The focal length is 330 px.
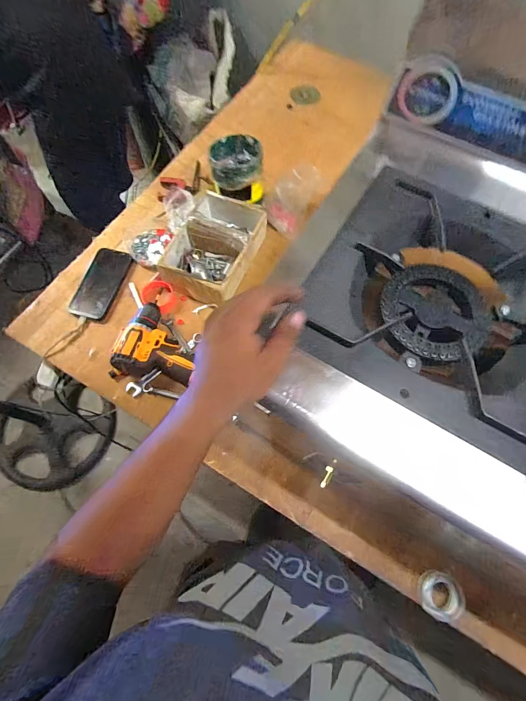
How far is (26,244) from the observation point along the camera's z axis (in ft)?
5.061

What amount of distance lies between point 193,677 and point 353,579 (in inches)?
16.09

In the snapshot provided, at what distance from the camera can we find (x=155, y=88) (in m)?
1.183

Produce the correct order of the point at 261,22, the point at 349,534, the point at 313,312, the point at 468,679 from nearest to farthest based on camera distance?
1. the point at 313,312
2. the point at 349,534
3. the point at 261,22
4. the point at 468,679

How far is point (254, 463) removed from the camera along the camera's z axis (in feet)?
1.969

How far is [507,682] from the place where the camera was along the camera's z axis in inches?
45.24

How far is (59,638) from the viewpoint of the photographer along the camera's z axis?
0.272m

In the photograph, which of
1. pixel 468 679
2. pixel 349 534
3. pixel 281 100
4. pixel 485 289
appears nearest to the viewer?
pixel 485 289

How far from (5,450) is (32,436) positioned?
3.98 inches

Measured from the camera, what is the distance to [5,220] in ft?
4.803

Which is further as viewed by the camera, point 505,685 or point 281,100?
point 505,685

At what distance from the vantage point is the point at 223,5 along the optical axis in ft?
3.471

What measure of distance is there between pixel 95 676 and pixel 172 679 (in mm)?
55

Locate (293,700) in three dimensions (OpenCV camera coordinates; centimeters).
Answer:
(1.9, 22.2, 21.2)

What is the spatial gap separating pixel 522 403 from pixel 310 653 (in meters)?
0.306

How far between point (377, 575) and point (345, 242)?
512mm

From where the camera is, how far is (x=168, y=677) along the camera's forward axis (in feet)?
0.674

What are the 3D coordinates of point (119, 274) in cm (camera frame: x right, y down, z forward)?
(-31.1, -16.5, 72.2)

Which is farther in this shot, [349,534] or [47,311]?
[47,311]

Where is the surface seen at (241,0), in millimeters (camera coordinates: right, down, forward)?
(-65, -1083, 1035)

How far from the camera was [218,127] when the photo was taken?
91.7cm

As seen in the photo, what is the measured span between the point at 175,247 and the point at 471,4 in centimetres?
55.8

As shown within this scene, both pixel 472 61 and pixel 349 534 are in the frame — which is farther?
pixel 349 534
